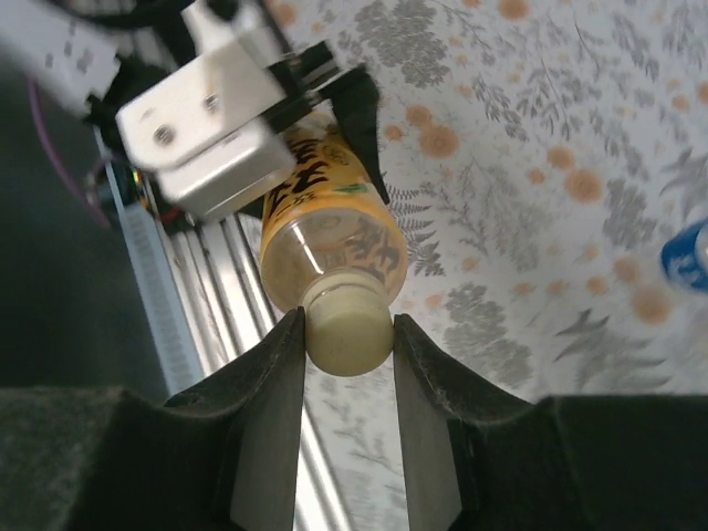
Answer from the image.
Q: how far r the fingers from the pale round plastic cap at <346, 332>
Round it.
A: Roughly 0.01 metres
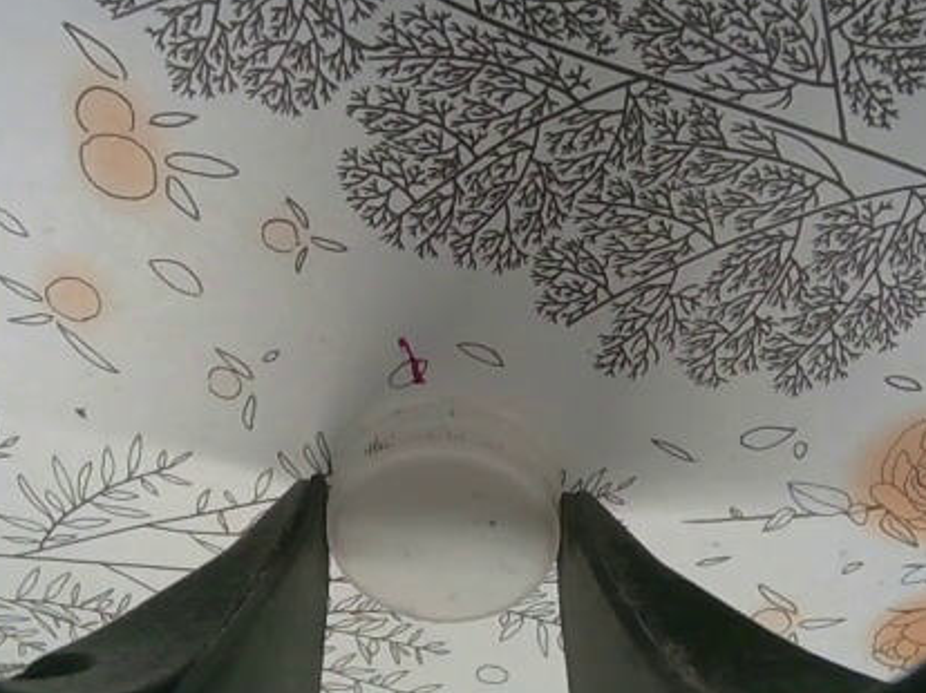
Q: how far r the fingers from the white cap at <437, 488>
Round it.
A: Roughly 0.02 metres
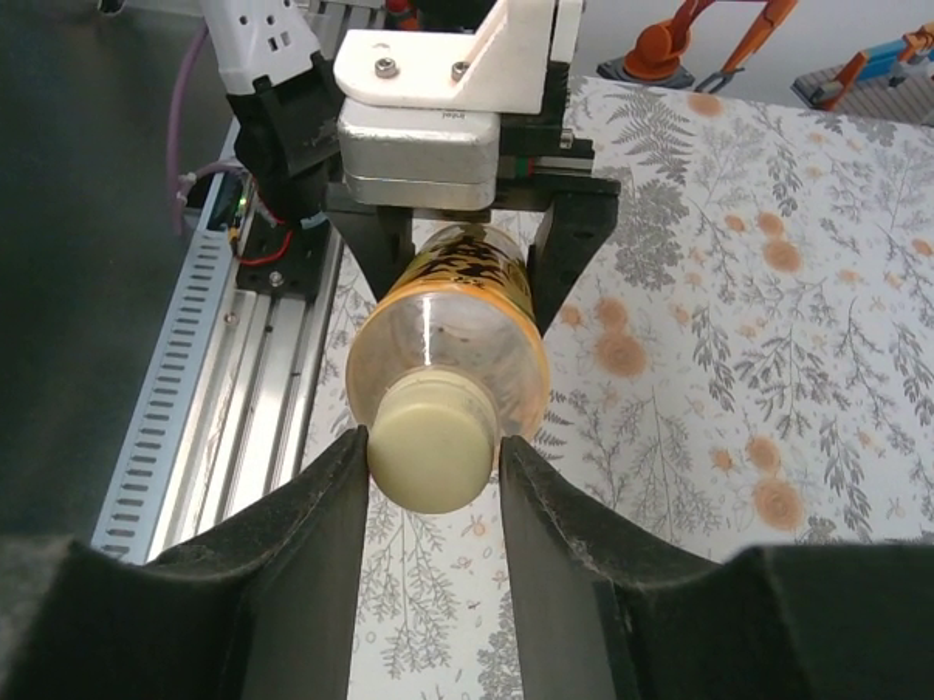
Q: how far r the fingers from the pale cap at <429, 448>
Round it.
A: Roughly 0.01 metres
